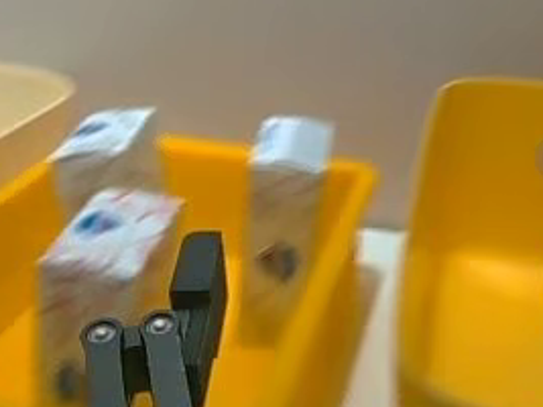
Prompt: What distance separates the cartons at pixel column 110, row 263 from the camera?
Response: 0.287 m.

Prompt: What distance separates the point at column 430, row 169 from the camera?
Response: 0.390 m.

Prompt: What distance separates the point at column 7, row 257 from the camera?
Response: 0.414 m.

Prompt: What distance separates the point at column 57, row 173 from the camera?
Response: 0.376 m.

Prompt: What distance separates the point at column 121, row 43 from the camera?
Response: 0.543 m.

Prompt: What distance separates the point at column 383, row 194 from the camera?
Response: 0.532 m.

